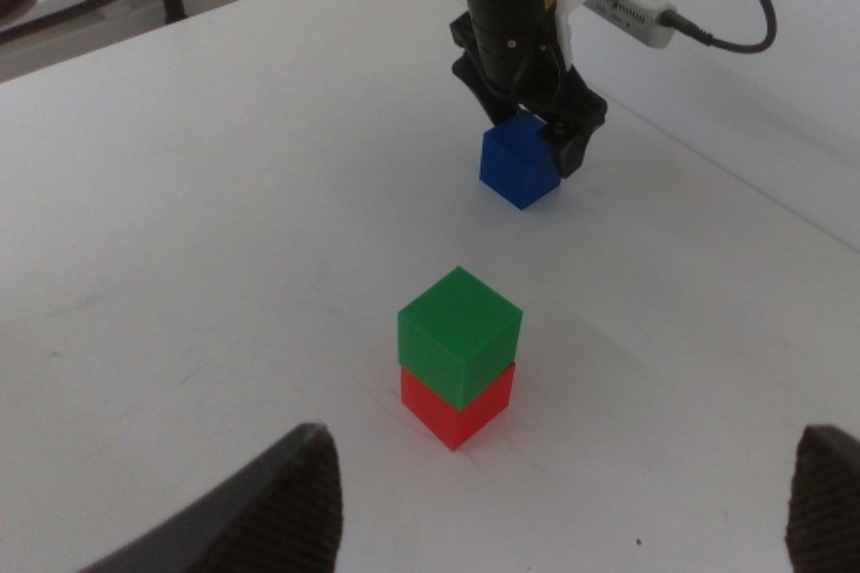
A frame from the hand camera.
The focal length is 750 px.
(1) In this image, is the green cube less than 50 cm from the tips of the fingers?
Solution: yep
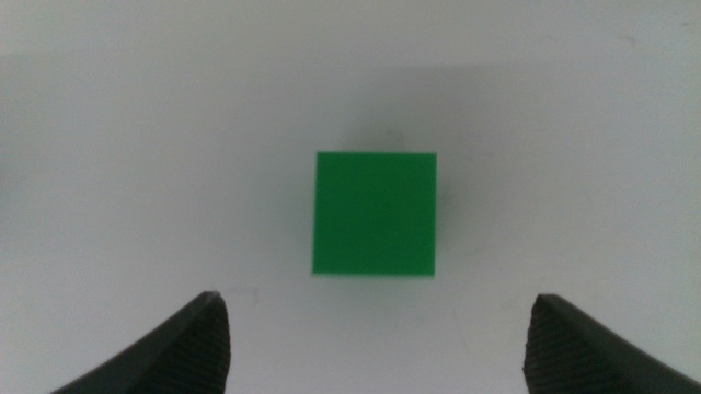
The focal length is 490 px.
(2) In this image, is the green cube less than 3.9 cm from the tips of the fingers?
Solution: nope
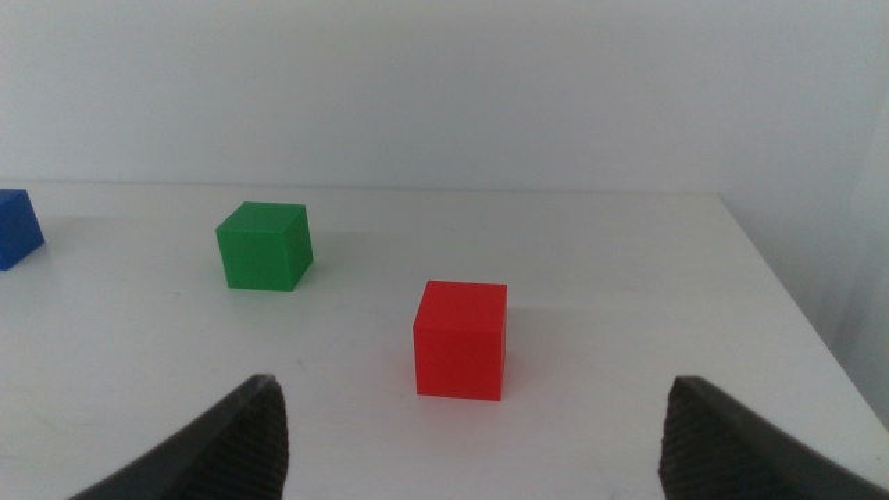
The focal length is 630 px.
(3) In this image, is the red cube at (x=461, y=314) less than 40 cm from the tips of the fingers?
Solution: yep
